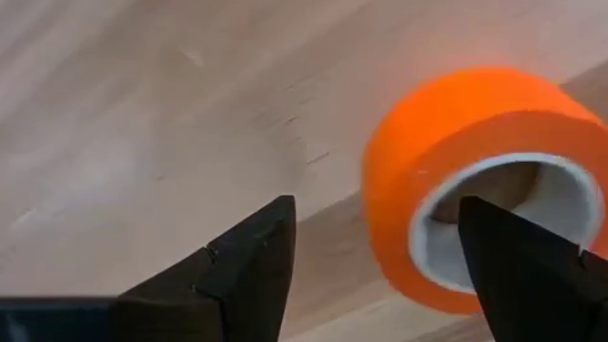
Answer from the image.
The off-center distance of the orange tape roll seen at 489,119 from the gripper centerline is 1.9 centimeters right.
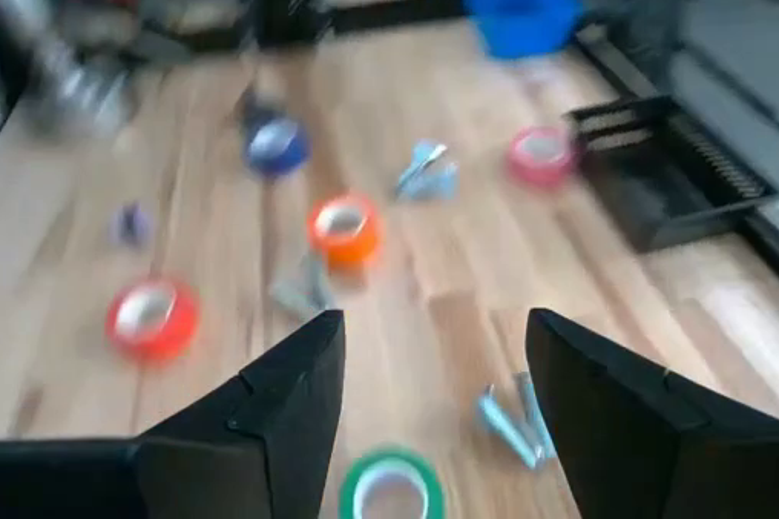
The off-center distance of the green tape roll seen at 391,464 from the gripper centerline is 1.2 centimeters left.
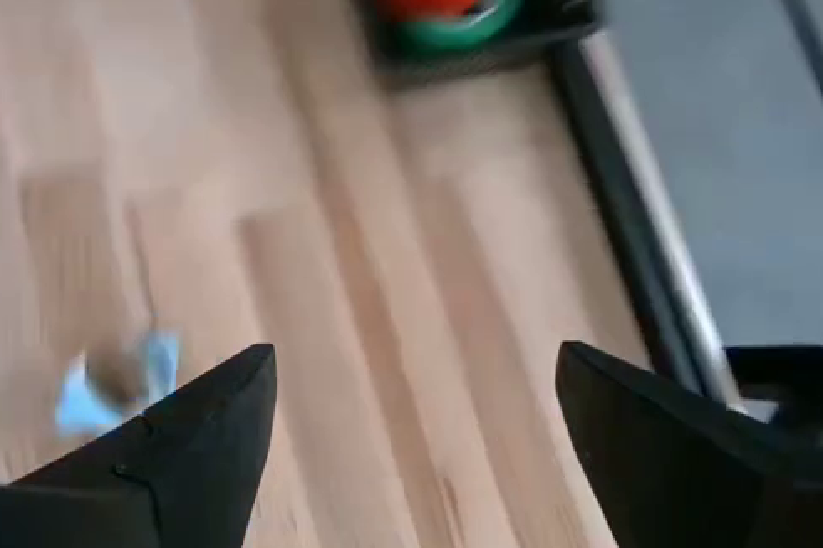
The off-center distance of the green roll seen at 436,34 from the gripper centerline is 2.1 centimeters right.
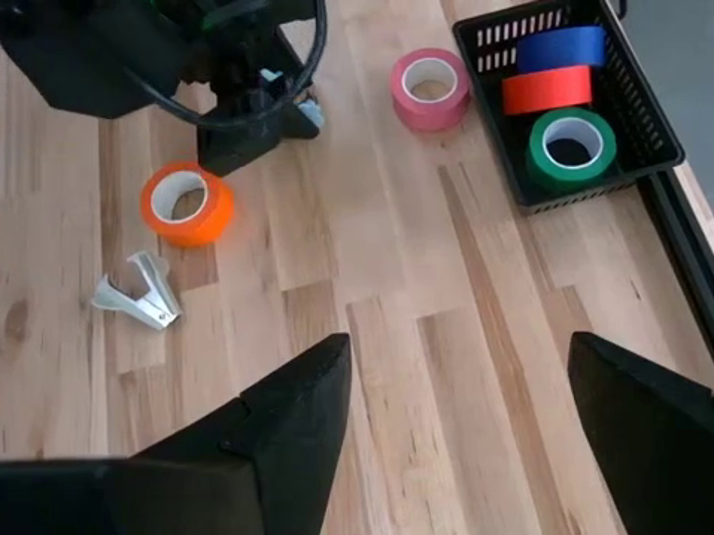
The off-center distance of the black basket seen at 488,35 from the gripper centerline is 4.0 centimeters right.
